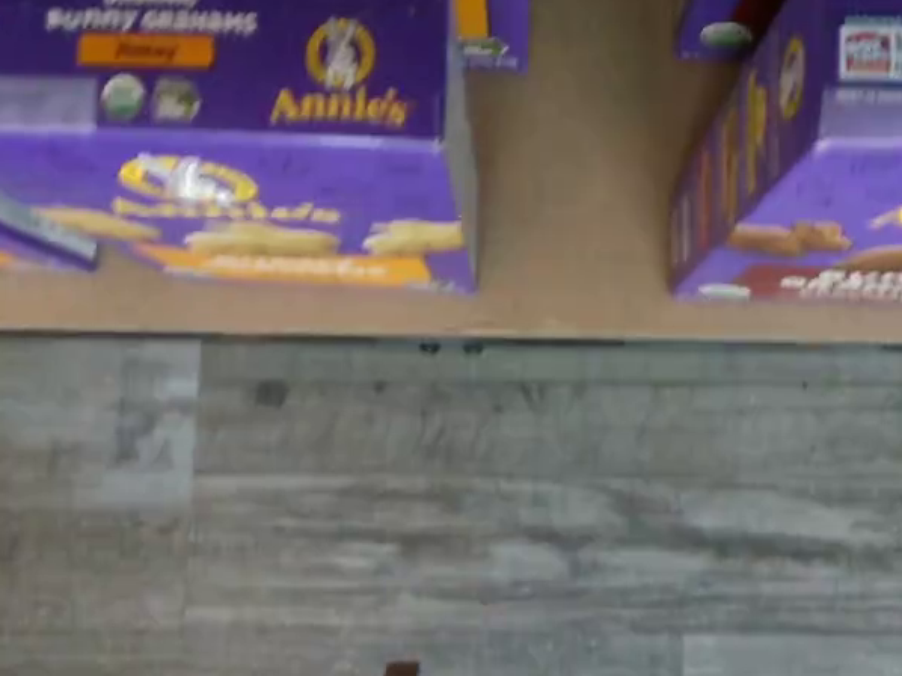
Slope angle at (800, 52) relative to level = 88°
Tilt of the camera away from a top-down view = 7°
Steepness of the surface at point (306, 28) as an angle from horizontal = 0°
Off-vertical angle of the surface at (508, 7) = 1°
